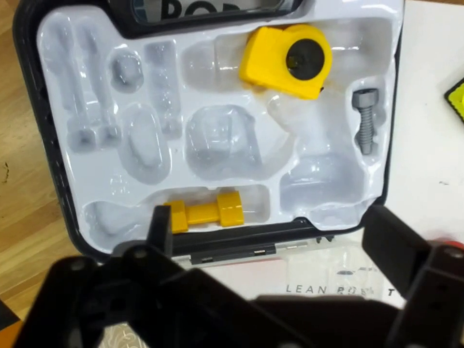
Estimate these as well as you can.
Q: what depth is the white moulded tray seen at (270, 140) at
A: 30.6 cm
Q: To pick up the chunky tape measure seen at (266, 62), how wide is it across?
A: 6.8 cm
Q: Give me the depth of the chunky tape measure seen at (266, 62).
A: 27.1 cm
